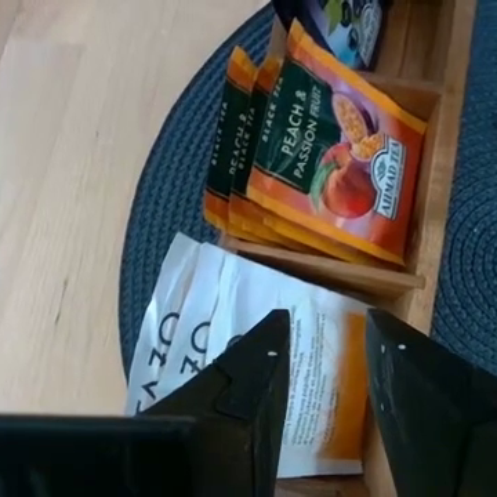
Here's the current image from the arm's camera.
What's the along-axis gap between the gripper tips and the wooden tray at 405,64? (in meters) Roughly is fine.
=> 0.14 m
what's the in-plane offset to the wooden tray from the tool tip's line
(in meters) Roughly is fine.
=> Right: 0.05 m, up: 0.07 m
How far must the fingertips go to be at the white sachet at 156,337? (in meters) Roughly is fine.
=> 0.05 m
